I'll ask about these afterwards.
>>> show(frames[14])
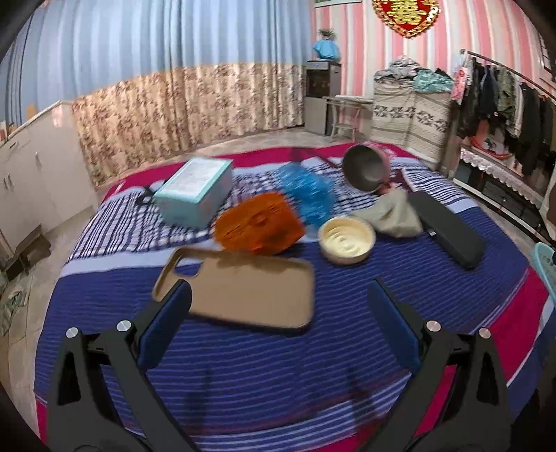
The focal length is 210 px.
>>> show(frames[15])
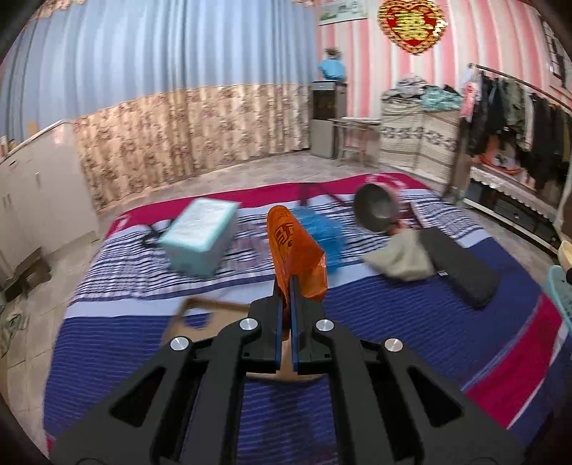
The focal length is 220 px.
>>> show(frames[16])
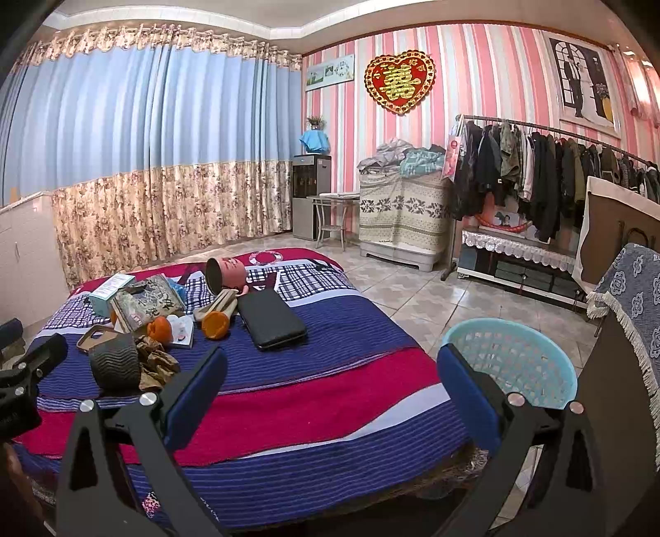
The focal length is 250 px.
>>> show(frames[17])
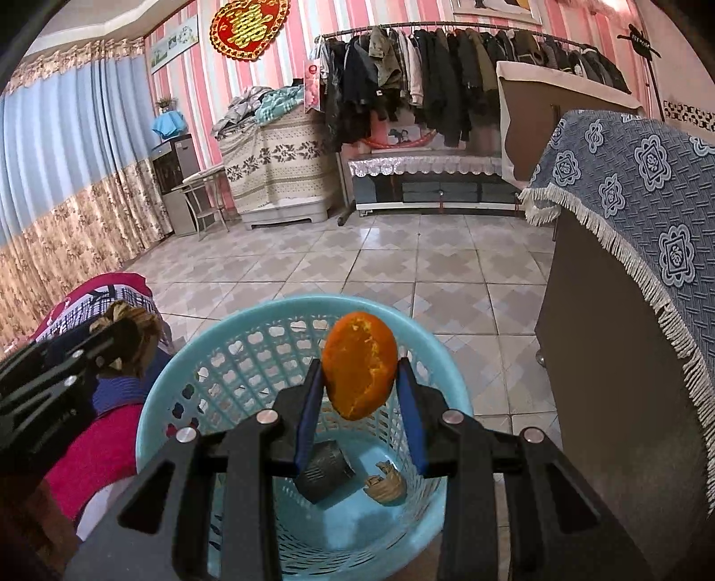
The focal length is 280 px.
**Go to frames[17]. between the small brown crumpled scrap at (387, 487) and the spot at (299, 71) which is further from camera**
spot at (299, 71)

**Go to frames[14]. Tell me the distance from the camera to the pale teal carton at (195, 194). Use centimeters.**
23.9

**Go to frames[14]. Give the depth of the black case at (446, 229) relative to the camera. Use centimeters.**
22.9

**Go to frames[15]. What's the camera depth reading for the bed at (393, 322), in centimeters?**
19.4

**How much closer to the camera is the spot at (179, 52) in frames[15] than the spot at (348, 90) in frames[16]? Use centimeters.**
102.4

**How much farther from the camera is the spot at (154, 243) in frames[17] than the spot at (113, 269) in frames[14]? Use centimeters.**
214.6

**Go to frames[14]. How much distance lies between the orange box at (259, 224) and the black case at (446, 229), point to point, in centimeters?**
25.1

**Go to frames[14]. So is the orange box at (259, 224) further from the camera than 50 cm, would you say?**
No.

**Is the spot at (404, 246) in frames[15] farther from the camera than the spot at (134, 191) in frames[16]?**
No.

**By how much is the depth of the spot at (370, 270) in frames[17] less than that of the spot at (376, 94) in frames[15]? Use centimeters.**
89.0

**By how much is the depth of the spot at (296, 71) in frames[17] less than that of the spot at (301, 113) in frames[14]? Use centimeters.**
114.5

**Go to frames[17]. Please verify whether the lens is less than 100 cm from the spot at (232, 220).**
No.

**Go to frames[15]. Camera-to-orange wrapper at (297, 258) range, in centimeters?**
11.6

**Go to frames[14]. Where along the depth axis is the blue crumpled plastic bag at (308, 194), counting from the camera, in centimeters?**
25.6

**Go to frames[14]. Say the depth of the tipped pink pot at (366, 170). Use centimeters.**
31.1

